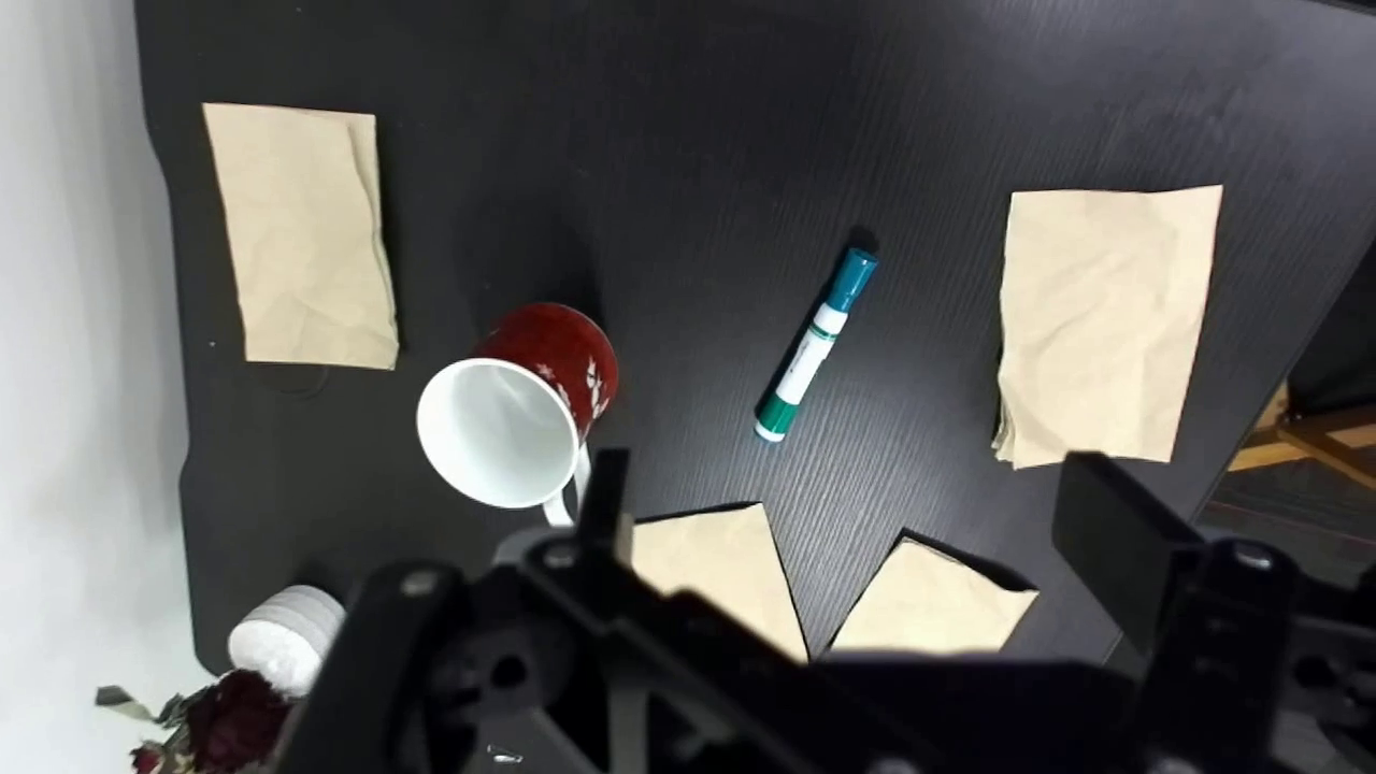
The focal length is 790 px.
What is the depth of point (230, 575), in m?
0.658
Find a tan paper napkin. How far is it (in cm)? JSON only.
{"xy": [1107, 327], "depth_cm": 45.4}
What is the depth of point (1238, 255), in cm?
42.7
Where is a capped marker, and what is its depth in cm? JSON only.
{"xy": [812, 349], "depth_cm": 46.9}
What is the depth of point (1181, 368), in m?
0.457
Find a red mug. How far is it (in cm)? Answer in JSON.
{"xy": [559, 349], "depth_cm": 44.9}
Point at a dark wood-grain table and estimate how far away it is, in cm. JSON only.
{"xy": [667, 119], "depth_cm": 44.0}
